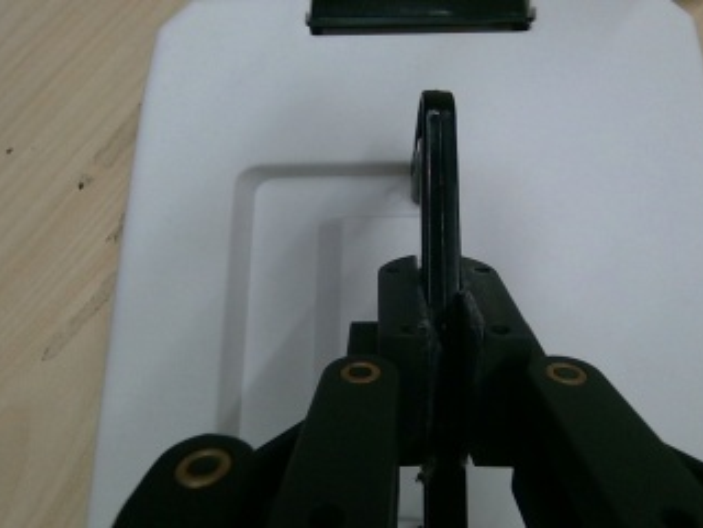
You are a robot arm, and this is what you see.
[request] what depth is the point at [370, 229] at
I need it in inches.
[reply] roughly 4.9 inches
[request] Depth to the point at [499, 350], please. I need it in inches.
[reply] roughly 2.8 inches
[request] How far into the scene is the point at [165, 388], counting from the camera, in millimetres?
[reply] roughly 116 millimetres
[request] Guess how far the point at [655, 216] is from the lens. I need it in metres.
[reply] roughly 0.114 metres
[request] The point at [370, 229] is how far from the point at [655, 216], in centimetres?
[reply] roughly 7.3 centimetres
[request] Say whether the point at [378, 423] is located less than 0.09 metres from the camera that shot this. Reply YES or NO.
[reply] YES
